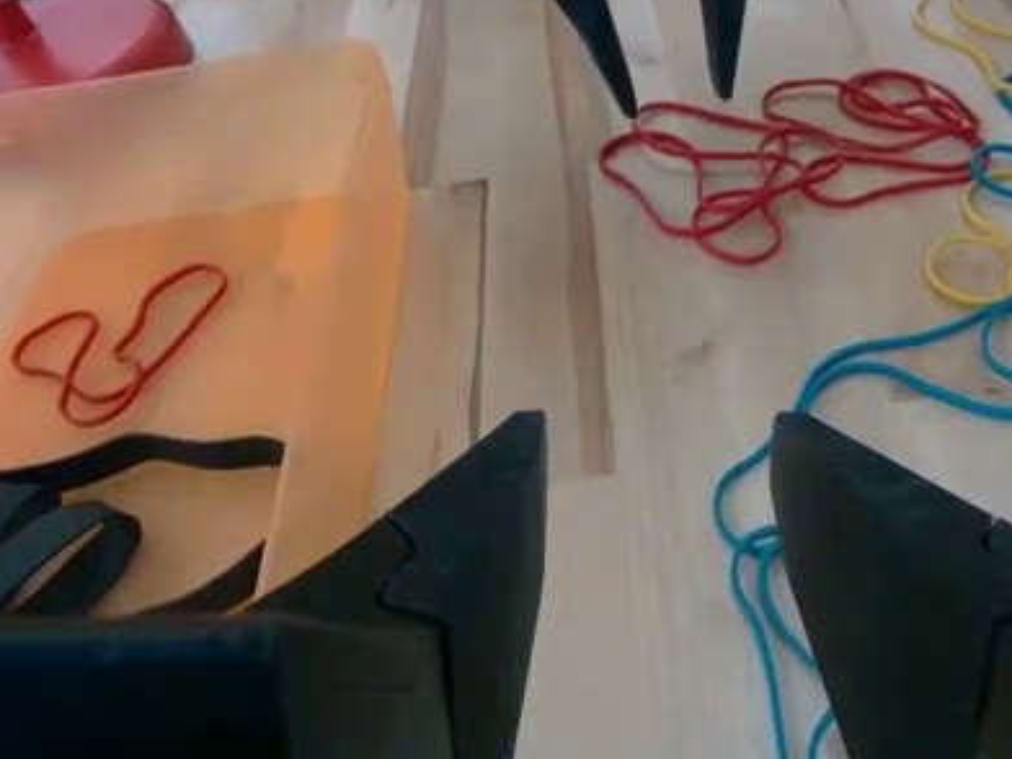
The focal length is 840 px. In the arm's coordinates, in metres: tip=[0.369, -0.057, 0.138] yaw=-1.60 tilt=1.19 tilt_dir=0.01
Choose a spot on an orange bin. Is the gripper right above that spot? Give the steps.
Orange bin: pixel (70, 189)
Where the gripper would land: below the picture
Error right in the picture: about -0.247 m
Error up in the picture: about 0.235 m
Picture right, in the arm's axes = (cos(yaw), sin(yaw)) = (cos(-1.60), sin(-1.60)) = (-0.029, -1.000)
Picture up, in the arm's axes = (-sin(yaw), cos(yaw)) = (1.000, -0.029)
Move = error right * picture right + error up * picture up = -0.247 * (-0.029, -1.000) + 0.235 * (1.000, -0.029) = (0.242, 0.240) m
Goal = tip + move = (0.369, -0.057) + (0.242, 0.240) = (0.611, 0.183) m
Length of the move = sqrt(0.242^2 + 0.240^2) = 0.341 m
Lined up (within 0.02 m)? 0.341 >= 0.02, so no
